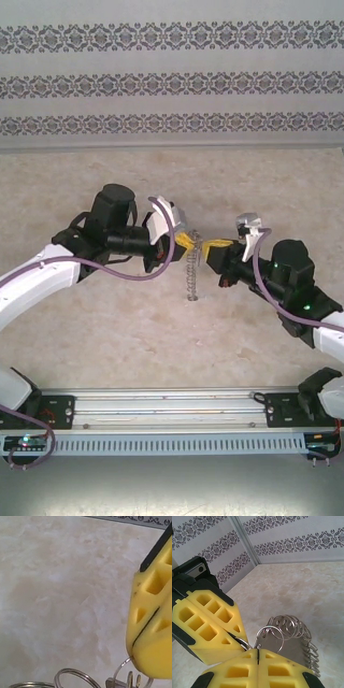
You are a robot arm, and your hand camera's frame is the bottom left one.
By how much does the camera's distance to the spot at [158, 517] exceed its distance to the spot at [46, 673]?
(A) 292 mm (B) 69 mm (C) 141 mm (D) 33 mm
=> A
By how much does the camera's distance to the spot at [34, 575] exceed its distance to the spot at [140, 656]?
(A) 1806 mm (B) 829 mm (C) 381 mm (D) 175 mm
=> C
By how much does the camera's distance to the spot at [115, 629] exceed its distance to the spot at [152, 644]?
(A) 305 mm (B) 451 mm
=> A
